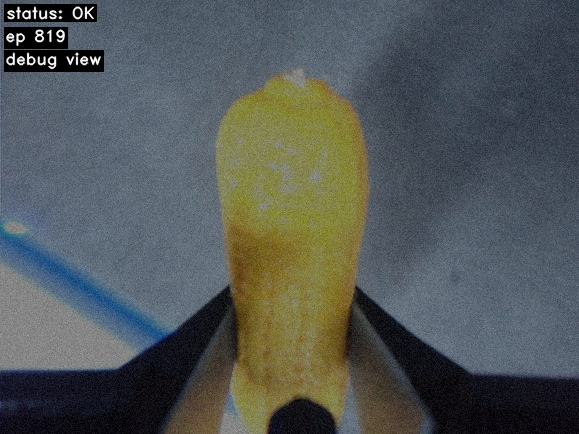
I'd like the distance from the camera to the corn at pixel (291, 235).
0.095 meters.
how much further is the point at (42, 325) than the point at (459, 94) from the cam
0.047 meters.
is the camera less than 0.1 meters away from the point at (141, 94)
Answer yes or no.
No.
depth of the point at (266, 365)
0.109 meters.
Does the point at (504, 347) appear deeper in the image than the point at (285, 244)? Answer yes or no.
Yes.
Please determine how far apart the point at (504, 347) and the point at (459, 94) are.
0.152 meters.
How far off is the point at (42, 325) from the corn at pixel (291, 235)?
0.234 meters.
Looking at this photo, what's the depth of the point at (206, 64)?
0.210 meters.
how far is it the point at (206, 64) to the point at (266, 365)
0.160 meters.
